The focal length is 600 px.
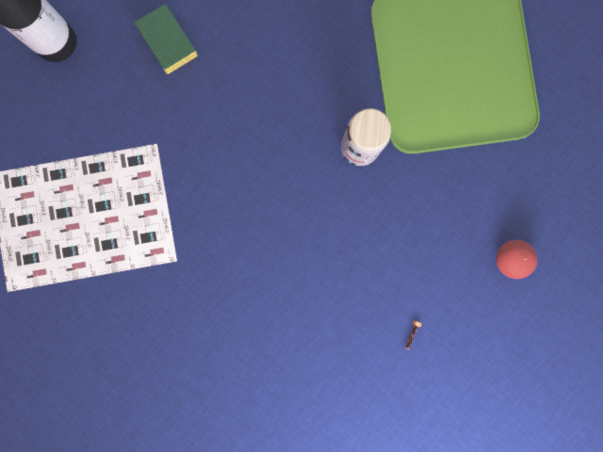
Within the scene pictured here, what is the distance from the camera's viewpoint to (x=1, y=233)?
104.4 centimetres

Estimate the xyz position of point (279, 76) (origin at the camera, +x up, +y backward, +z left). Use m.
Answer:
(0.266, -1.068, 0.040)

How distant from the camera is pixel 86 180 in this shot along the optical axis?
1.051m

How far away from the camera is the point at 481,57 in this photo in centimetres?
107.2

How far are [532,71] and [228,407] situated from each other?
80.3 centimetres

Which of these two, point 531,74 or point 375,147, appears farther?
point 531,74

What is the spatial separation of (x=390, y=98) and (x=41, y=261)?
67.6 cm

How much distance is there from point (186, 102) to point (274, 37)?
19.7 centimetres

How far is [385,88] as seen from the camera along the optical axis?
106.6 cm

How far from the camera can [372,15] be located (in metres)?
1.067

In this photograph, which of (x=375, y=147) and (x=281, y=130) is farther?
(x=281, y=130)

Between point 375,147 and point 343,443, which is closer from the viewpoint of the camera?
point 375,147

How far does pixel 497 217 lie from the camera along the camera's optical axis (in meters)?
1.058

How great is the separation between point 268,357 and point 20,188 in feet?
1.725

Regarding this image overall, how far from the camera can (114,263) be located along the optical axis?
1043mm

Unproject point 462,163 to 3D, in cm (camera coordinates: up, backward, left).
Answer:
(11.1, -106.3, -28.5)

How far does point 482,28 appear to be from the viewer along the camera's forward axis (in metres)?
1.075

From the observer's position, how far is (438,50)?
3.516 ft

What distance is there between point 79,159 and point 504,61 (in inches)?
30.52

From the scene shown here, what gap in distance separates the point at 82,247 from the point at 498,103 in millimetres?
778

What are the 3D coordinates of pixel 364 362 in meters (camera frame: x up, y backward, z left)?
(-0.236, -1.039, -0.109)
